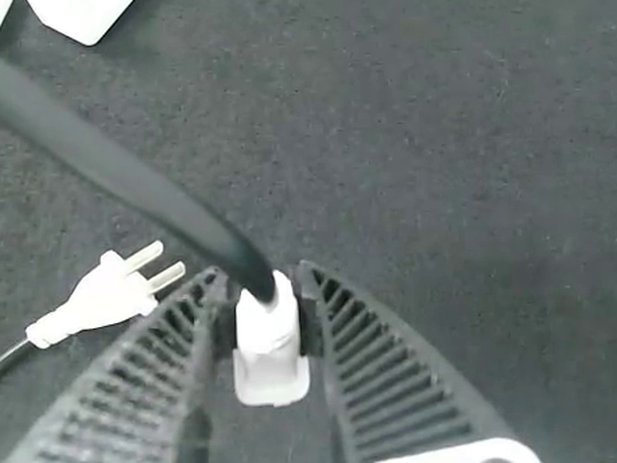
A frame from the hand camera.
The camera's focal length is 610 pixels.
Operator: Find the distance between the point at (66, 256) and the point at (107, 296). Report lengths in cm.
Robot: 3.2
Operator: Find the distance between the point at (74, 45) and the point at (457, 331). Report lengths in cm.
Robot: 18.3
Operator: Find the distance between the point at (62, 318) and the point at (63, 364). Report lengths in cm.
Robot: 1.6
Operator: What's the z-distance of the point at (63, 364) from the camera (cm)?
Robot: 19.9
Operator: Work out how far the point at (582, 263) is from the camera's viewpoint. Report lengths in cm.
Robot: 20.0
